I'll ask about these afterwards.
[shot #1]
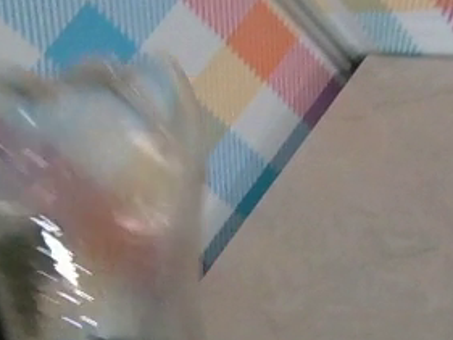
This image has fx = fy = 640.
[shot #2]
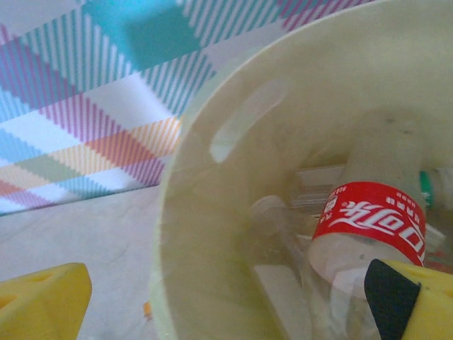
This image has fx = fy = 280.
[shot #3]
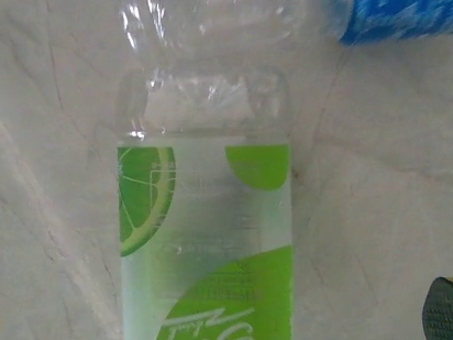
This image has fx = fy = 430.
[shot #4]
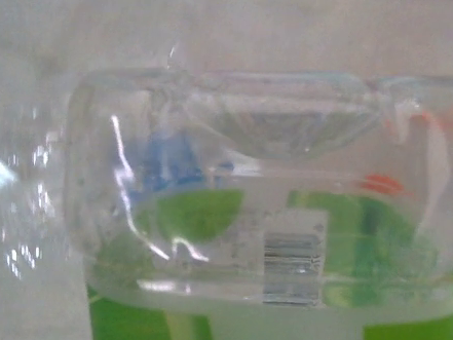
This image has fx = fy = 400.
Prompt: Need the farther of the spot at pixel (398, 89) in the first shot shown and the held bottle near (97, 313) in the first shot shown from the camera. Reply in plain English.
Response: The farther one is the spot at pixel (398, 89) in the first shot shown.

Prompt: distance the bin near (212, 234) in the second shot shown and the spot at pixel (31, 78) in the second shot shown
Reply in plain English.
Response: That's roughly 30.5 cm.

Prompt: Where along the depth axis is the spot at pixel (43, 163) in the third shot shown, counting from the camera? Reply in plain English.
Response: About 18.7 cm.

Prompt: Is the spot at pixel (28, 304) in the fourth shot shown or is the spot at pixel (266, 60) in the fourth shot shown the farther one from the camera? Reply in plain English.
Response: The farther one is the spot at pixel (266, 60) in the fourth shot shown.

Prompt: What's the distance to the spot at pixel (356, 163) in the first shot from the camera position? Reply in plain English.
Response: That's 77.8 cm.

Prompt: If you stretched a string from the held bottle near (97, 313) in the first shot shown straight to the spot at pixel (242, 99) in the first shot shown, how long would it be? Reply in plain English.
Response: roughly 76.6 cm

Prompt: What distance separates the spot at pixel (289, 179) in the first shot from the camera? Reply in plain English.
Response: Depth: 86.5 cm.

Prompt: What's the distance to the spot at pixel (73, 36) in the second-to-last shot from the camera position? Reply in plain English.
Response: Roughly 18.2 cm from the viewpoint.

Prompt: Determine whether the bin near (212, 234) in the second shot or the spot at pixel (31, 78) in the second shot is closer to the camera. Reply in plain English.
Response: The bin near (212, 234) in the second shot is in front.

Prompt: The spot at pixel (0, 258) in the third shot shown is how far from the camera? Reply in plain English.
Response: Depth: 19.1 cm.

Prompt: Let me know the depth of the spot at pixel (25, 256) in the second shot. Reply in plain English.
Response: About 63.0 cm.

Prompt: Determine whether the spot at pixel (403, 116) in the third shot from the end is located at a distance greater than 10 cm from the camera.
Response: Yes

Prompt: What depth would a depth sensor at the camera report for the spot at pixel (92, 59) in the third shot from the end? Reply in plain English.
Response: Depth: 31.6 cm.

